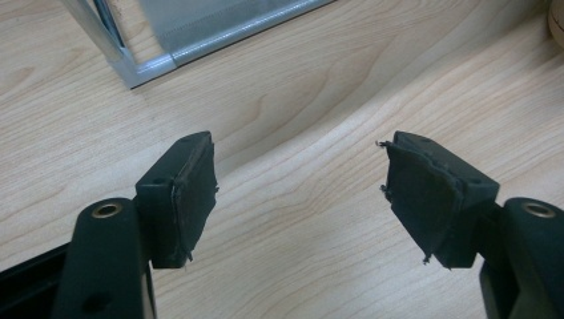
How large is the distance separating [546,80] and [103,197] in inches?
11.86

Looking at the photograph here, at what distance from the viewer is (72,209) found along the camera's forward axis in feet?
0.556

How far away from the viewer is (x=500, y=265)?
68mm

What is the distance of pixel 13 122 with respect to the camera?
0.609ft

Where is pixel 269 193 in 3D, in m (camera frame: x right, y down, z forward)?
(-0.008, 0.020, 0.173)

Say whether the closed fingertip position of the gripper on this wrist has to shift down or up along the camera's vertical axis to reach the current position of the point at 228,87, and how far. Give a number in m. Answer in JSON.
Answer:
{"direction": "up", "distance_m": 0.044}

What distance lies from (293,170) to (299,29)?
0.107 metres

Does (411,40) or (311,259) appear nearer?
(311,259)

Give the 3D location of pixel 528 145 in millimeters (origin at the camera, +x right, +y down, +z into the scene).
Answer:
(158, -9, 184)

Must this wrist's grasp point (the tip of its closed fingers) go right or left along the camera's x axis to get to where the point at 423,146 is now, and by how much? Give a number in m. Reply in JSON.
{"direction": "right", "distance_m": 0.041}

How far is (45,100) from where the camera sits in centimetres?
19.1

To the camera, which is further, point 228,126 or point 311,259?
point 228,126

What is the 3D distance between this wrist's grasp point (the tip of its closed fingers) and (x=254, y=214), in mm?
75

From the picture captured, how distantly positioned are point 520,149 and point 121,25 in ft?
0.939

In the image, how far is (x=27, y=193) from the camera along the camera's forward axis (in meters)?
0.172

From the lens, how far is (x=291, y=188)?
0.174m

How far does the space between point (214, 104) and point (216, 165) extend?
0.042 meters

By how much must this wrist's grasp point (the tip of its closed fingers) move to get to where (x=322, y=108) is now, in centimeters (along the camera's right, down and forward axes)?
(2.2, -2.9, 8.3)

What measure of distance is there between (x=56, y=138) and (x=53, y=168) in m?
0.020

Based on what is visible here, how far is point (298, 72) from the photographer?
19.9 centimetres

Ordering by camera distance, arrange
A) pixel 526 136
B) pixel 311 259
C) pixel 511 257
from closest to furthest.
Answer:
1. pixel 511 257
2. pixel 311 259
3. pixel 526 136

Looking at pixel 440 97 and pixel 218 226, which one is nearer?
pixel 218 226

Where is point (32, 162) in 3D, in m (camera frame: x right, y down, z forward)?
(-0.155, 0.002, 0.178)

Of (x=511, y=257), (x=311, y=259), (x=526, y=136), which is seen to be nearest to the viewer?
(x=511, y=257)

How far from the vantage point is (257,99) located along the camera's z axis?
193 millimetres

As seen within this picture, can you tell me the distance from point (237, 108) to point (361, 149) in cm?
8.4

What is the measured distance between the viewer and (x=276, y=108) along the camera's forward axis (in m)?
0.190
